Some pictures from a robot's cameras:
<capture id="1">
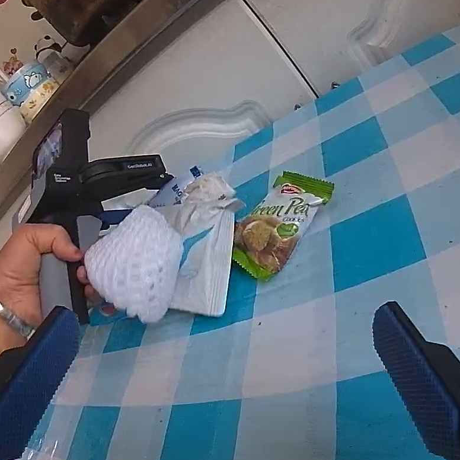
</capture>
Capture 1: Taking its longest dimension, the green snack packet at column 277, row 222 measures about 85 millimetres.
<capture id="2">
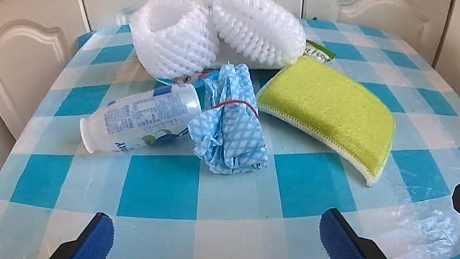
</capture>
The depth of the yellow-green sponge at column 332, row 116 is 192 millimetres.
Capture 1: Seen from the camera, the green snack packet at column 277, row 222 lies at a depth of 257 millimetres.
